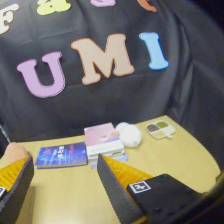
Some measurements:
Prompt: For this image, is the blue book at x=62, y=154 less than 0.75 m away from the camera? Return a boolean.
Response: True

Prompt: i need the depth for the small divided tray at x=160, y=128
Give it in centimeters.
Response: Estimated at 77.9 cm.

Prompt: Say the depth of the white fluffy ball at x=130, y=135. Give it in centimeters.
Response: Its depth is about 61.8 cm.

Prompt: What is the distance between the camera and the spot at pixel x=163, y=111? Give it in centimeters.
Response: Its depth is about 98.7 cm.

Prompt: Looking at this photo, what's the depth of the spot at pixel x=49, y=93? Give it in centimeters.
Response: The camera is 75.4 cm from the spot at pixel x=49, y=93.

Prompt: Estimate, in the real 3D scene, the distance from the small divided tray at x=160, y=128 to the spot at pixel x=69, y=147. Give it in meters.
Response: Estimated: 0.574 m.

